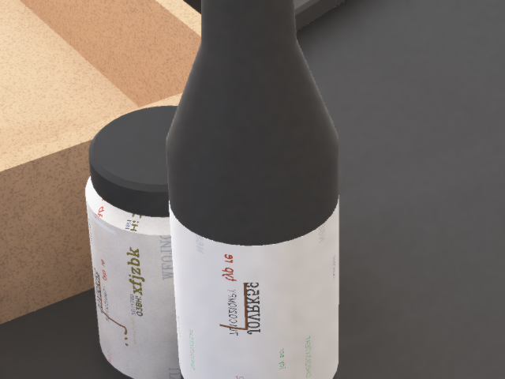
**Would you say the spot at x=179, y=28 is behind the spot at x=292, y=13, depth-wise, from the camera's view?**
yes

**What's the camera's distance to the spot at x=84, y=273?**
around 766 millimeters

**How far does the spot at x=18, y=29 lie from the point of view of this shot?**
around 957 millimeters

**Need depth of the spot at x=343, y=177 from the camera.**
around 838 millimeters

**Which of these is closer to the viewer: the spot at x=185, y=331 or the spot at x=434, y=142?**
the spot at x=185, y=331

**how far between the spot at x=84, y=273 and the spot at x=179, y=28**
around 128 millimeters

